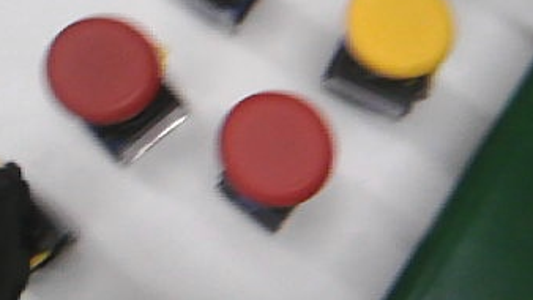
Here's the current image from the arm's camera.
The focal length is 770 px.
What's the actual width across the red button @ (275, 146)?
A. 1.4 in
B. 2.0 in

A.

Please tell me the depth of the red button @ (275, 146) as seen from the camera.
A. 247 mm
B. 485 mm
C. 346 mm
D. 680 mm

A.

